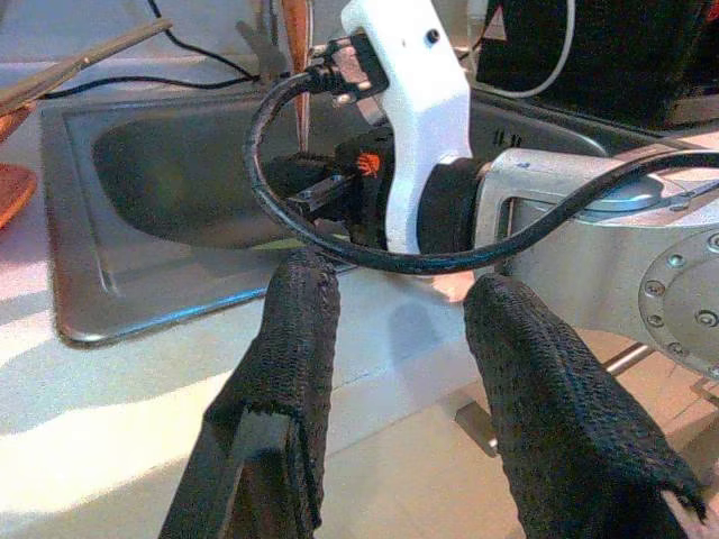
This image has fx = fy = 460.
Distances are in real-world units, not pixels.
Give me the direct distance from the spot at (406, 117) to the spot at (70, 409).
16.0 centimetres.
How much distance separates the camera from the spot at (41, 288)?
20.7 centimetres.
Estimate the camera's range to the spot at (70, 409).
15.3 centimetres.
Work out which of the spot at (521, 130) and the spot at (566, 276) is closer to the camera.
The spot at (566, 276).
